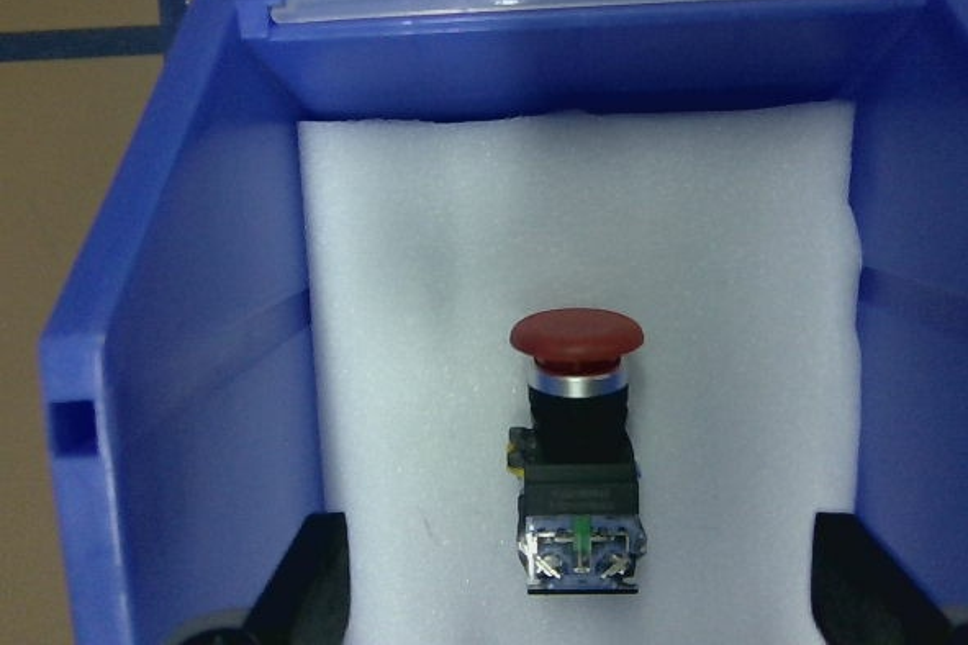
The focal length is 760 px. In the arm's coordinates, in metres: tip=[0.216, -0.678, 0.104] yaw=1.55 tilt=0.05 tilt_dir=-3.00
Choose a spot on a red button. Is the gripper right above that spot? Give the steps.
Red button: at (577, 341)
Spot straight below the gripper: (575, 445)
Gap right in the picture ~ 0.001 m
Gap up in the picture ~ 0.030 m
Picture right, in the arm's axes = (cos(yaw), sin(yaw)) = (cos(1.55), sin(1.55)) = (0.021, 1.000)
Picture up, in the arm's axes = (-sin(yaw), cos(yaw)) = (-1.000, 0.021)
Move = gap right * picture right + gap up * picture up = 0.001 * (0.021, 1.000) + 0.030 * (-1.000, 0.021) = (-0.030, 0.002) m
New position = tip + move = (0.216, -0.678) + (-0.030, 0.002) = (0.186, -0.676) m
Distance to move = sqrt((-0.030)**2 + 0.002**2) = 0.030 m
Lined up (within 0.02 m)? 0.030 >= 0.02, so no
